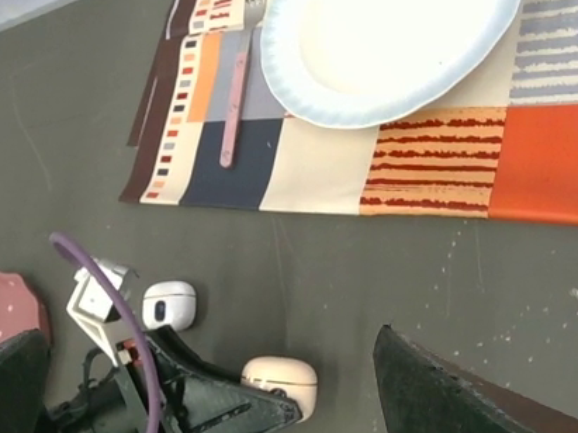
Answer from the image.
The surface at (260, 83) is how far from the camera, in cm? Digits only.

53.3

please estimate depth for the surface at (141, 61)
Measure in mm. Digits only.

633

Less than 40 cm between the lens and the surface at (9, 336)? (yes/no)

no

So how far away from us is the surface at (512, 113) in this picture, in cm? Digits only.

41.3

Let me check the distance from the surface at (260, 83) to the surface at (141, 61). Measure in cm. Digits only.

18.2

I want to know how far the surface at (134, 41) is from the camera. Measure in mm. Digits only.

650

